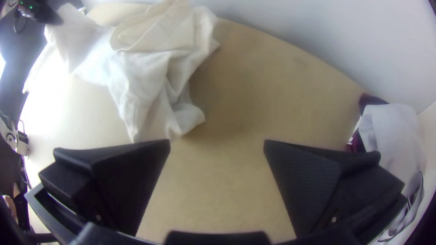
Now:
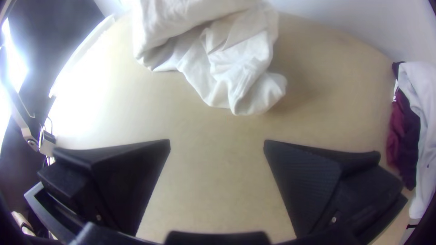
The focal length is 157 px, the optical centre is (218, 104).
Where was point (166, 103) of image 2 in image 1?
[103, 124]
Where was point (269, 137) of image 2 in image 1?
[180, 173]
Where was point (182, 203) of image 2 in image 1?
hidden
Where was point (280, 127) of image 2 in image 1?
[192, 166]
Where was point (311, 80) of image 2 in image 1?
[240, 116]
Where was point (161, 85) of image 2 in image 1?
[101, 105]
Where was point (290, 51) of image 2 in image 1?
[227, 76]
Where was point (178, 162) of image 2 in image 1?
hidden
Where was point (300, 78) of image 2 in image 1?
[228, 113]
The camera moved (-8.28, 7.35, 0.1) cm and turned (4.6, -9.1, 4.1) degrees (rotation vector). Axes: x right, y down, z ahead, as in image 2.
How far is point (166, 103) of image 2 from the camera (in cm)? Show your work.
In image 1: (103, 124)
Lens distortion: too large to triangulate
Depth by eye: about 25.8 cm
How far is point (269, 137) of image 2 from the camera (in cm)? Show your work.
In image 1: (180, 173)
Lens distortion: too large to triangulate
Depth by eye: about 19.9 cm
